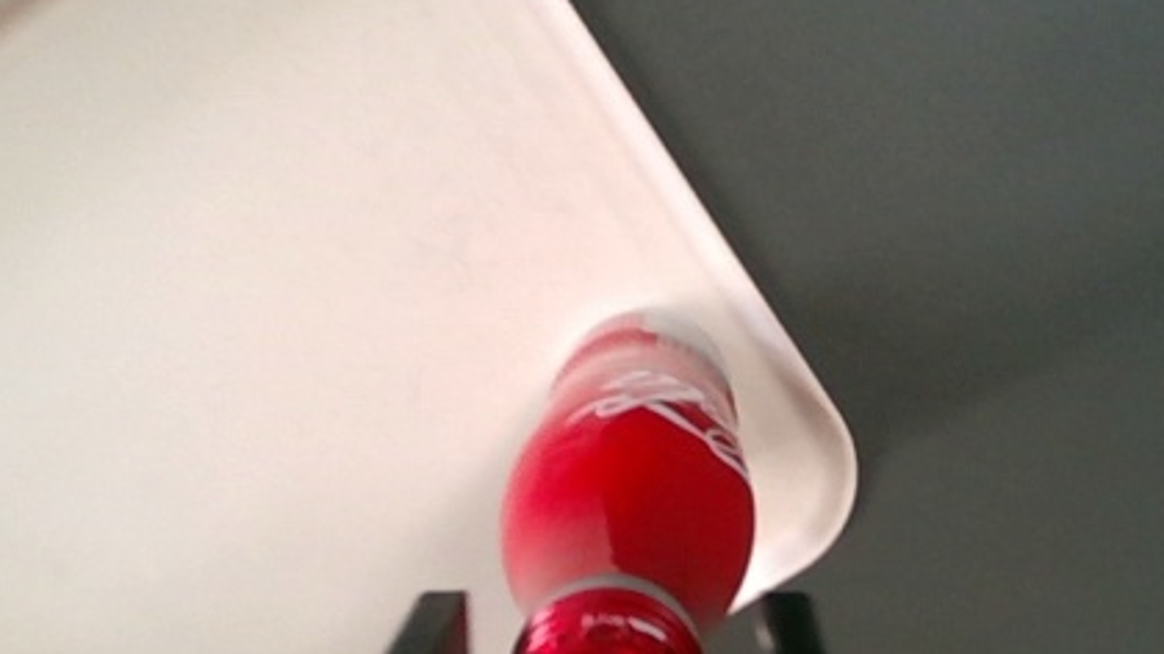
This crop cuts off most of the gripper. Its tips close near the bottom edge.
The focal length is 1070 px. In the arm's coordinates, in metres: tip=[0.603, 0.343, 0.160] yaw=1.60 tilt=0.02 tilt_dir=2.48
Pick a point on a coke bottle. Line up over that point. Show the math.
Coke bottle: at (627, 516)
Going straight down, the gripper lands at: (599, 648)
Offset right in the image ≈ 0.003 m
Offset up in the image ≈ 0.010 m
Image right, in the arm's axes = (cos(yaw), sin(yaw)) = (cos(1.60), sin(1.60)) = (-0.029, 1.000)
Image up, in the arm's axes = (-sin(yaw), cos(yaw)) = (-1.000, -0.029)
Move = offset right * image right + offset up * image up = 0.003 * (-0.029, 1.000) + 0.010 * (-1.000, -0.029) = (-0.010, 0.003) m
New position = tip + move = (0.603, 0.343) + (-0.010, 0.003) = (0.593, 0.346) m
Length of the move = sqrt((-0.010)^2 + 0.003^2) = 0.010 m
Lined up already (within 0.02 m)? 0.010 < 0.02, so yes
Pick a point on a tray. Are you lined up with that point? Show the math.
Tray: at (189, 272)
Going straight down, the gripper lands at: (599, 648)
Offset right in the image ≈ -0.128 m
Offset up in the image ≈ 0.041 m
Image right, in the arm's axes = (cos(yaw), sin(yaw)) = (cos(1.60), sin(1.60)) = (-0.029, 1.000)
Image up, in the arm's axes = (-sin(yaw), cos(yaw)) = (-1.000, -0.029)
Move = offset right * image right + offset up * image up = -0.128 * (-0.029, 1.000) + 0.041 * (-1.000, -0.029) = (-0.037, -0.129) m
New position = tip + move = (0.603, 0.343) + (-0.037, -0.129) = (0.566, 0.214) m
Length of the move = sqrt((-0.037)^2 + (-0.129)^2) = 0.134 m
Lined up (within 0.02 m)? 0.134 >= 0.02, so no
